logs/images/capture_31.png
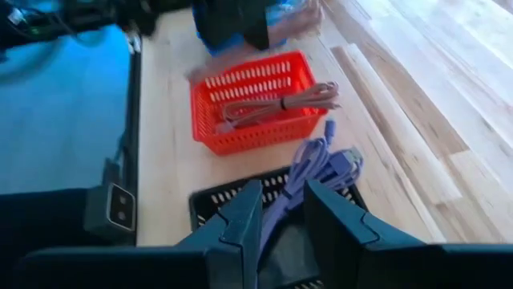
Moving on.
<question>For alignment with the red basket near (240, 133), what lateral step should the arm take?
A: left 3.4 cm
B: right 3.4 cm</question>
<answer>A</answer>
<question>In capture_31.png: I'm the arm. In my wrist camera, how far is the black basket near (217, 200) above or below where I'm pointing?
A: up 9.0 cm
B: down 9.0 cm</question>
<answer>B</answer>
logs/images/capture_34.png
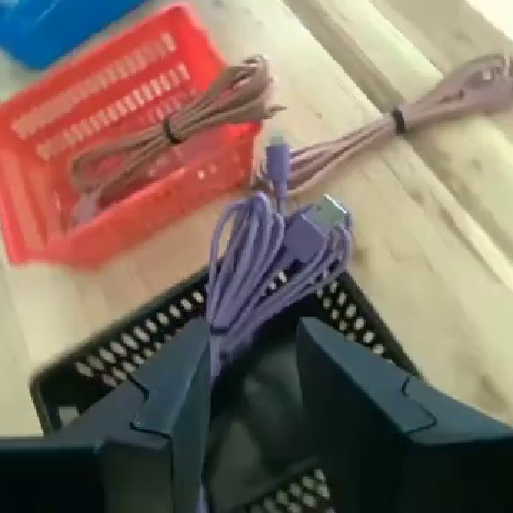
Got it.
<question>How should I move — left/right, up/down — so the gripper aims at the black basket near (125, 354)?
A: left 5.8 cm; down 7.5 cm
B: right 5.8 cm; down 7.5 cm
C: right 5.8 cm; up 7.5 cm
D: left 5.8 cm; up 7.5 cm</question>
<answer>A</answer>
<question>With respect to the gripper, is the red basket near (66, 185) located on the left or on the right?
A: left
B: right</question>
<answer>A</answer>
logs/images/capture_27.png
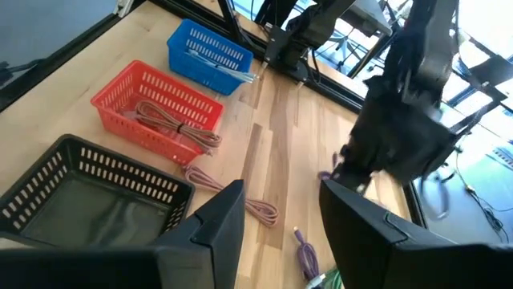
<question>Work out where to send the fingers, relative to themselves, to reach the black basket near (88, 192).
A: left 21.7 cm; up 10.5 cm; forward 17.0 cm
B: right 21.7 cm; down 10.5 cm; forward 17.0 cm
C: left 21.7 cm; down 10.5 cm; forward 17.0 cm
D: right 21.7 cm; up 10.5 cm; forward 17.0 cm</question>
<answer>C</answer>
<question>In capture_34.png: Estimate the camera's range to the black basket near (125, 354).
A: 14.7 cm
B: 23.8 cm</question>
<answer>B</answer>
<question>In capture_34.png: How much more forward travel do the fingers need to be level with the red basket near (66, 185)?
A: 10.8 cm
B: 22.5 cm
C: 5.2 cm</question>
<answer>B</answer>
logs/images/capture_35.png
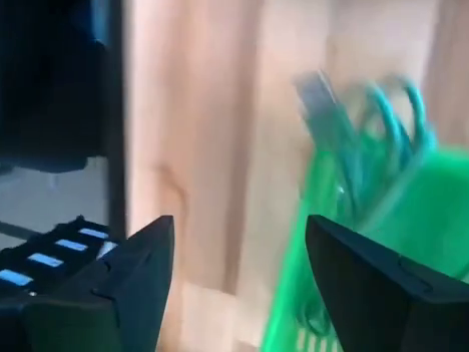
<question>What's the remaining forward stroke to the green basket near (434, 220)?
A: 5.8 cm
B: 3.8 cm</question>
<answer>A</answer>
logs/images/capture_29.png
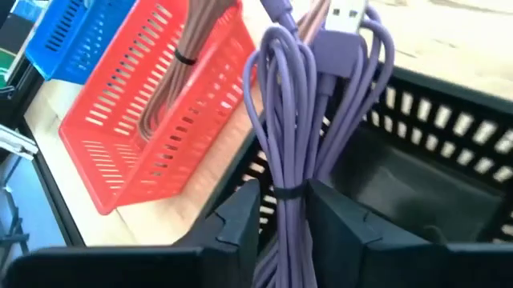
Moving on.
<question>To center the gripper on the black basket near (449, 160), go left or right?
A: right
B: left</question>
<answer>A</answer>
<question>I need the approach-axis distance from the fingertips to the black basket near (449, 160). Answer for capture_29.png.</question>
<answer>1.5 cm.</answer>
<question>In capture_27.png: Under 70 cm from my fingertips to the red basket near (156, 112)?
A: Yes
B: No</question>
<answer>A</answer>
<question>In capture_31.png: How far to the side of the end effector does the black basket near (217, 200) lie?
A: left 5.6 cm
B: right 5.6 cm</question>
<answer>A</answer>
